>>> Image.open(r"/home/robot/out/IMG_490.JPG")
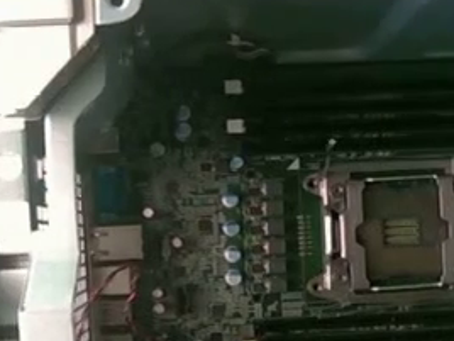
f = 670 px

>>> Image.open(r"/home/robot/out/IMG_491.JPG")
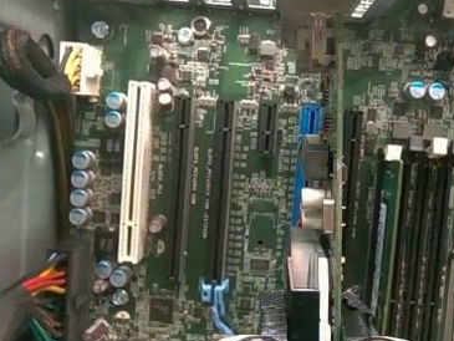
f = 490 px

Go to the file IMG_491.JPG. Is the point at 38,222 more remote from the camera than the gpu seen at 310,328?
yes
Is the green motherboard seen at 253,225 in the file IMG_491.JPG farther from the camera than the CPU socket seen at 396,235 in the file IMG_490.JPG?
no
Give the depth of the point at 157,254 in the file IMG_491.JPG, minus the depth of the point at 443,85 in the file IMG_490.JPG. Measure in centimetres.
-11.5cm
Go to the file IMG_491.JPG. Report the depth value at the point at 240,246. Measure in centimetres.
24.8cm
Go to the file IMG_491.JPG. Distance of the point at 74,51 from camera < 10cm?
no
